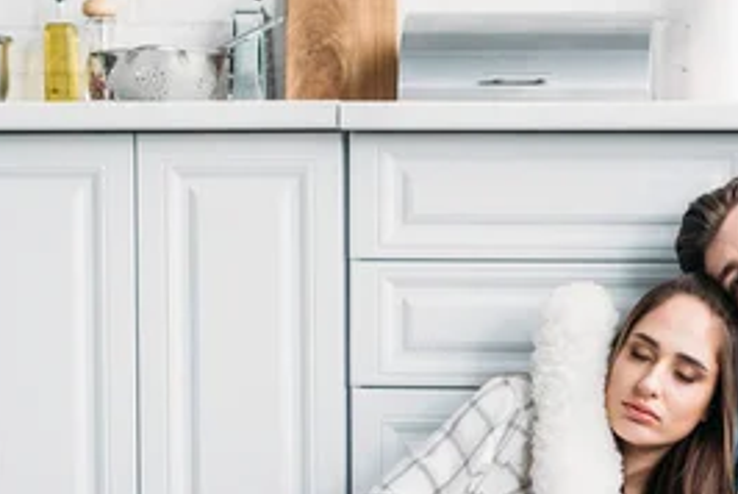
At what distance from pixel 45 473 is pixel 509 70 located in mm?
902

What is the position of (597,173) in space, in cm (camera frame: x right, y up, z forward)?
(32, 11, 262)

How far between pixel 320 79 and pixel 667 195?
0.80 metres

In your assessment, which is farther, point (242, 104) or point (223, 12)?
point (223, 12)

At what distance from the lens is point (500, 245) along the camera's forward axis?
2634 mm

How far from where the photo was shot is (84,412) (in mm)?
2739

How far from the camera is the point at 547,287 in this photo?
262 cm

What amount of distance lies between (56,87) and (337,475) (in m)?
0.94

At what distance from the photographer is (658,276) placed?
2593 millimetres

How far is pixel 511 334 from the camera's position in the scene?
8.61 feet

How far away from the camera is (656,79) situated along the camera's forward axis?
10.3 ft

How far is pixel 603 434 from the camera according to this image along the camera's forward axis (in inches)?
91.7

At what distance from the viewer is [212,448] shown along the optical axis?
2.70 metres

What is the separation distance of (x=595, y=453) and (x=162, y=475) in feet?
2.32

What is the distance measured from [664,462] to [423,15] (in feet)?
2.89

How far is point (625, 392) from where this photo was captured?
7.68 ft

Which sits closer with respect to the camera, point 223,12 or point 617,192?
point 617,192

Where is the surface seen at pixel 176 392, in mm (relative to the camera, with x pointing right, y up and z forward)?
(-279, -212, 2711)

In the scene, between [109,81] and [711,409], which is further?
[109,81]

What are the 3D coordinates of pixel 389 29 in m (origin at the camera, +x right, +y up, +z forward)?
(0.04, 0.37, 3.19)

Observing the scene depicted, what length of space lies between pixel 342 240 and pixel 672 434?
0.60 metres
